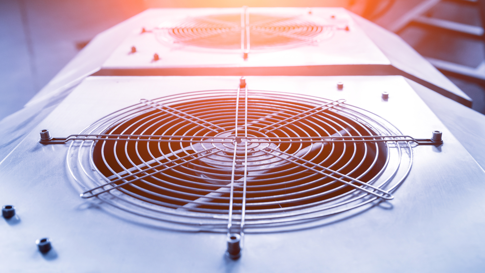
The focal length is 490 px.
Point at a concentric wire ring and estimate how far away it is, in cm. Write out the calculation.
Location: (211, 156)
Endpoints: (68, 161), (410, 156)
Span in pixels = √((410 − 68)² + (161 − 156)²) = 342 px
Actual span ≈ 44.6 cm
Depth = focal length × actual span / span in pixels = 490 × 44.6 / 342 = 63.9 cm
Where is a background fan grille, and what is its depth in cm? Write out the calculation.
Location: (257, 31)
Endpoints: (157, 32), (332, 29)
Span in pixels = √((332 − 157)² + (32 − 29)²) = 175 px
Actual span ≈ 37.3 cm
Depth = focal length × actual span / span in pixels = 490 × 37.3 / 175 = 104.4 cm
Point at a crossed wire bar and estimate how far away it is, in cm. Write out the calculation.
Location: (234, 138)
Endpoints: (42, 141), (434, 143)
Span in pixels = √((434 − 42)² + (143 − 141)²) = 392 px
Actual span ≈ 50.9 cm
Depth = focal length × actual span / span in pixels = 490 × 50.9 / 392 = 63.6 cm
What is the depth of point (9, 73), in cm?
144.3
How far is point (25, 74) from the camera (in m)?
1.472
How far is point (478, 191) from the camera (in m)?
0.548
